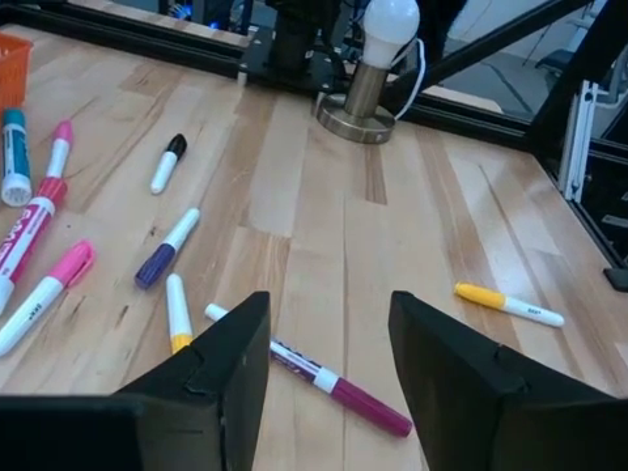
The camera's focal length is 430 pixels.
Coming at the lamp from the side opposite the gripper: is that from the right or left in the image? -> right
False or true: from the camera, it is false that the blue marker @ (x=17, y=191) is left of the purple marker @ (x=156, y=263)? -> false
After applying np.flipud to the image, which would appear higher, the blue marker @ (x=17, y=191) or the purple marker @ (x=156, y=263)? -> the purple marker
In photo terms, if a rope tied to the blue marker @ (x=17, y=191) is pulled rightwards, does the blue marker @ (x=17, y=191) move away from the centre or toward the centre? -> toward the centre
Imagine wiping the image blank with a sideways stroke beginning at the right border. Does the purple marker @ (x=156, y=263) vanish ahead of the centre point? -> no
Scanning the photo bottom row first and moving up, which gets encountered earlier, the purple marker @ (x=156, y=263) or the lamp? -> the purple marker
